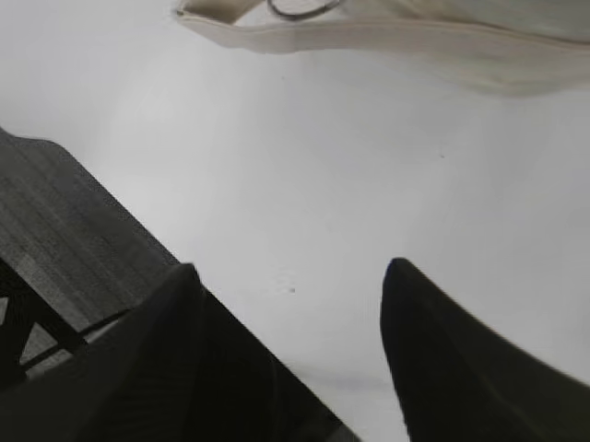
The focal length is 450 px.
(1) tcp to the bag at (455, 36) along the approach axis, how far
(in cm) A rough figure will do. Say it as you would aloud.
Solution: Twelve centimetres
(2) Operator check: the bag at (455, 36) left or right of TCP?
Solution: Right
